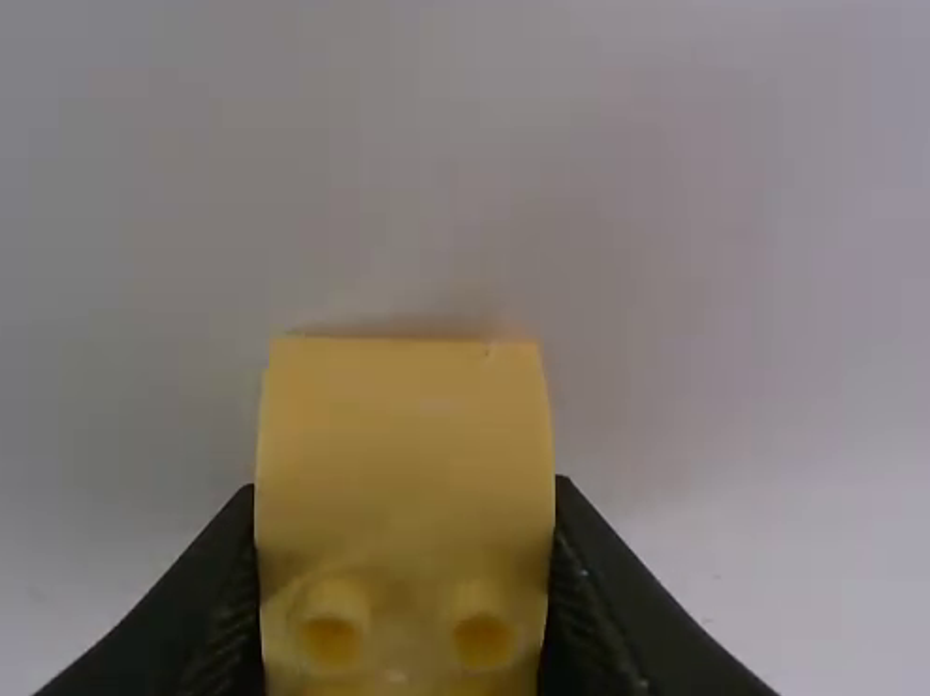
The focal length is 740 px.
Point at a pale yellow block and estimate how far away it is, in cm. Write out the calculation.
Location: (403, 456)
Opposite edges: (256, 518), (552, 518)
Span in the image = 552 - 256 = 296 px
Actual span ≈ 3.2 cm
Distance from the camera = focal length × actual span / span in the image = 740 × 3.2 / 296 = 8.0 cm
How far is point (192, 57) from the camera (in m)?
0.07
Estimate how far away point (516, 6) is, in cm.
7.7
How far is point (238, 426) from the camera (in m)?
0.10
